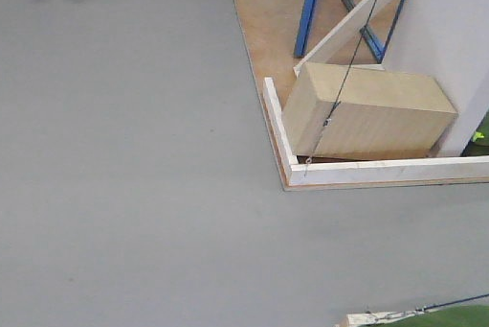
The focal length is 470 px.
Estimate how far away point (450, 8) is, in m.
1.556
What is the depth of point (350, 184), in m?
1.689
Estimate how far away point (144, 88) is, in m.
2.106
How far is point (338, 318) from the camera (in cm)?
137.5
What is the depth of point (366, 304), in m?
1.414
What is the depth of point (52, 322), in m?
1.389
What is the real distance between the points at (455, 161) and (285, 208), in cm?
62.1
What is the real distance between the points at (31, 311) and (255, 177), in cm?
89.0
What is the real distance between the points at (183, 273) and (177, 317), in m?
0.153
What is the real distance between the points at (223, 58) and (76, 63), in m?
0.693
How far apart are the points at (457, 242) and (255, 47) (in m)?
1.270
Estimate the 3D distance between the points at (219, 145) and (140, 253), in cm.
57.0
